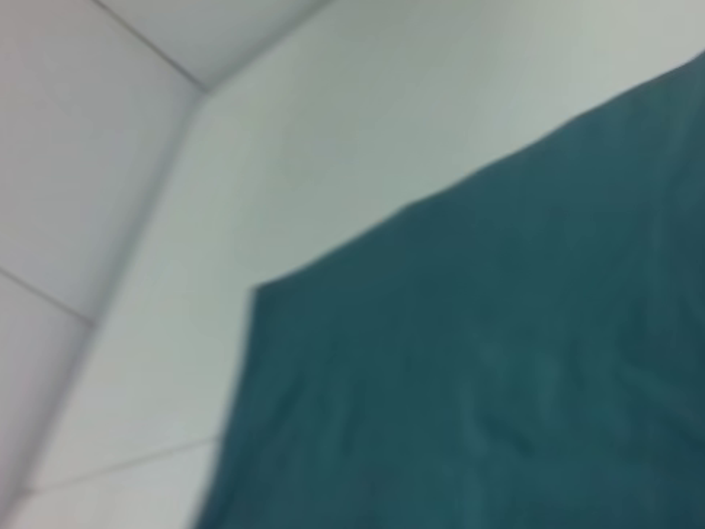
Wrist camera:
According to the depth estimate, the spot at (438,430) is 0.49 m from the camera.
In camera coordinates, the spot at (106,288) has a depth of 1.07 m.
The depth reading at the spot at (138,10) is 1.15 m.
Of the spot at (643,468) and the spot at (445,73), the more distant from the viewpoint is the spot at (445,73).
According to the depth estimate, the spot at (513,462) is 0.44 m from the camera.
